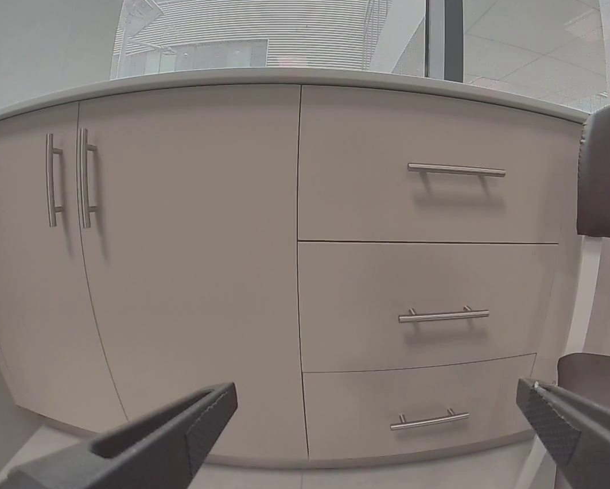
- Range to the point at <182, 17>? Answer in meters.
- Around 0.873 meters
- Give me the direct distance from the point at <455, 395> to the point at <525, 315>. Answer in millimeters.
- Around 202 millimeters
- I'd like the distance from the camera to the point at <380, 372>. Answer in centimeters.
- Around 46.9 centimeters
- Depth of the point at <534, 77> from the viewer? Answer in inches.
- Around 28.2 inches
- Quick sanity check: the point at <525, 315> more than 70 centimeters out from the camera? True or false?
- False
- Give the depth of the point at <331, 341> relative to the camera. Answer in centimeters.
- Around 46.2 centimeters
